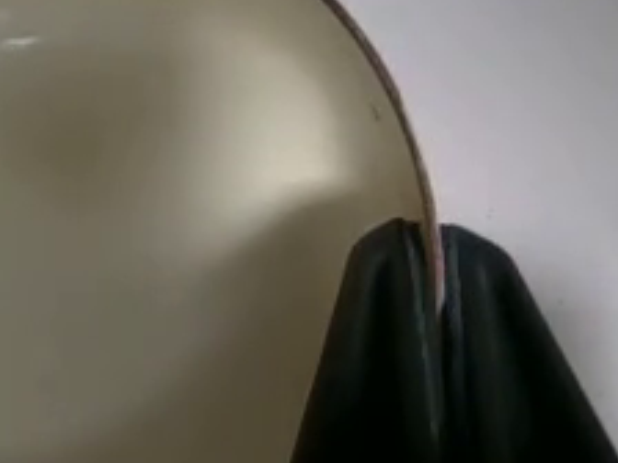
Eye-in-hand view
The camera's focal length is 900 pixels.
How far apart are the spot at pixel 40,447 and the spot at pixel 42,122 in real space, point to point in cm?
Answer:
6.3 cm
How far apart are the spot at pixel 155,367 and the spot at pixel 230,64 in real space, point to point in cm?
Answer:
5.8 cm
How far apart are the spot at pixel 147,213 and the spot at pixel 177,103 in real space, point to point in cm?
Answer:
2.2 cm
What's the distance to the spot at pixel 147,213 from the camera position in cm?
Answer:
17.5 cm
Compute the depth of the spot at pixel 177,103 in camera coordinates. Give it in cm.
Answer:
17.3 cm
In this picture, how far from the camera is the spot at pixel 155,367 in cm?
Answer:
16.9 cm
